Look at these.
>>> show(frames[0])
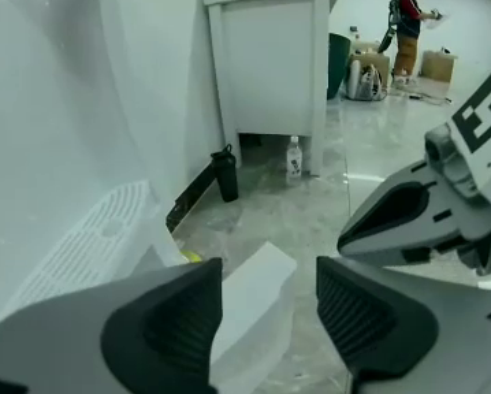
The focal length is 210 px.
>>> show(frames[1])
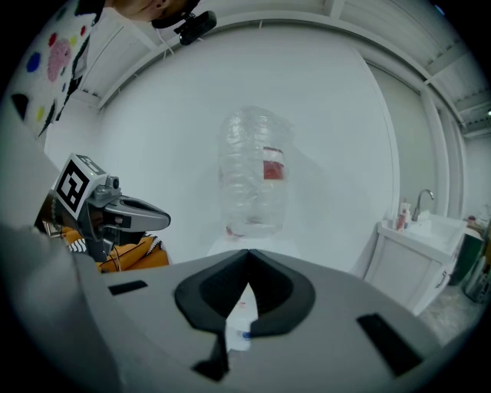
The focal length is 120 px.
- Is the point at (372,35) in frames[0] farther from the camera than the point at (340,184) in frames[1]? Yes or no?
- Yes
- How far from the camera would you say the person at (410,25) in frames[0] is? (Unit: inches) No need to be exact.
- 70 in
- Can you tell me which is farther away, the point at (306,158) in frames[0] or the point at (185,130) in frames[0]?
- The point at (306,158) in frames[0]
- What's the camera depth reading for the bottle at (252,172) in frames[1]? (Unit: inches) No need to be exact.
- 13 in
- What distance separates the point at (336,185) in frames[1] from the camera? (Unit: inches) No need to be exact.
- 22 in
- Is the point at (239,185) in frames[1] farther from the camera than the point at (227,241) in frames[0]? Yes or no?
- No
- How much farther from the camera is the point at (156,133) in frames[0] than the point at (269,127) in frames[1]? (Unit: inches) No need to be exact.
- 11 in
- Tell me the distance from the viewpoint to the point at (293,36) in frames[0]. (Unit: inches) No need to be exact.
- 23 in
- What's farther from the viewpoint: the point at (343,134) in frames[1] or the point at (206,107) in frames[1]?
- The point at (206,107) in frames[1]
